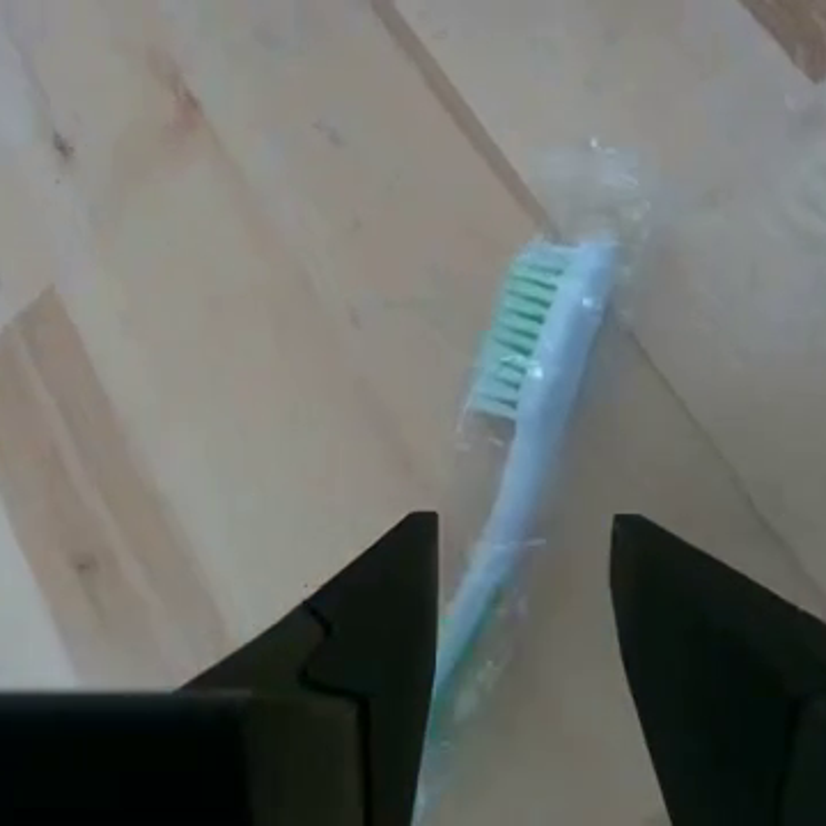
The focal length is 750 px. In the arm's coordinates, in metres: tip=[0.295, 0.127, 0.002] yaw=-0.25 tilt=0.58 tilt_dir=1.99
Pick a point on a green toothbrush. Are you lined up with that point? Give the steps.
Green toothbrush: at (521, 448)
Going straight down, the gripper lands at: (549, 537)
Error right in the picture ≈ -0.004 m
Error up in the picture ≈ 0.015 m
Picture right, in the arm's axes = (cos(yaw), sin(yaw)) = (cos(-0.25), sin(-0.25)) = (0.969, -0.247)
Picture up, in the arm's axes = (-sin(yaw), cos(yaw)) = (0.247, 0.969)
Move = error right × picture right + error up × picture up = -0.004 × (0.969, -0.247) + 0.015 × (0.247, 0.969) = (0.000, 0.016) m
New position = tip + move = (0.295, 0.127) + (0.000, 0.016) = (0.295, 0.143) m
Distance to move = √(0.000² + 0.016²) = 0.016 m
Lined up (within 0.02 m)? 0.016 < 0.02, so yes
